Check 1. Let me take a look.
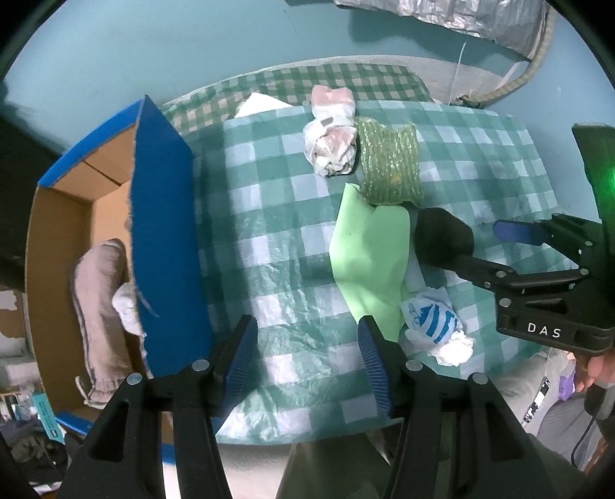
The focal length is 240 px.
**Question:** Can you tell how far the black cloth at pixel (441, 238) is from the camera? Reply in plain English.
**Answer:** It's about 18.4 centimetres away.

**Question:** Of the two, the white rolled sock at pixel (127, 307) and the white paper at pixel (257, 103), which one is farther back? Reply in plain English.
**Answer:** That's the white paper.

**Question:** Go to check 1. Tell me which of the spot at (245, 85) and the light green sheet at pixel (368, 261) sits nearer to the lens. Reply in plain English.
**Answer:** The light green sheet at pixel (368, 261), it seems.

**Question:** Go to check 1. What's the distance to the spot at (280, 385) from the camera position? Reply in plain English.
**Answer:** About 20.9 centimetres from the camera.

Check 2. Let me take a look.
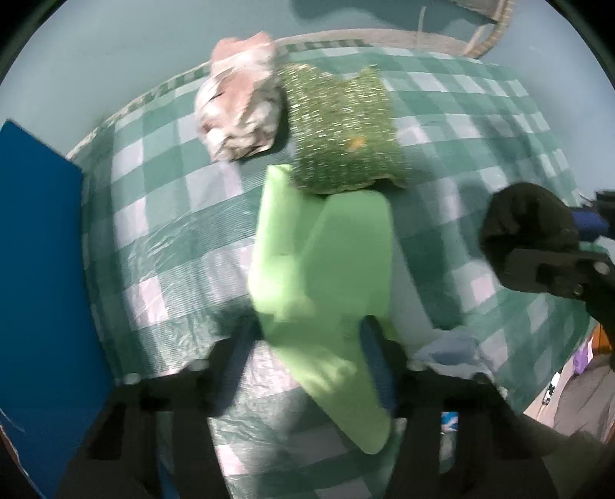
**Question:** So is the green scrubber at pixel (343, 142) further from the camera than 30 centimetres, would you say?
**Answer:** No

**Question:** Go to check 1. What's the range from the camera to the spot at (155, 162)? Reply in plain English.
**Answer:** Close to 15.9 centimetres.

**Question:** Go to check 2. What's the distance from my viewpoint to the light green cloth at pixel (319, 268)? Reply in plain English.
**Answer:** 12.0 centimetres from the camera.

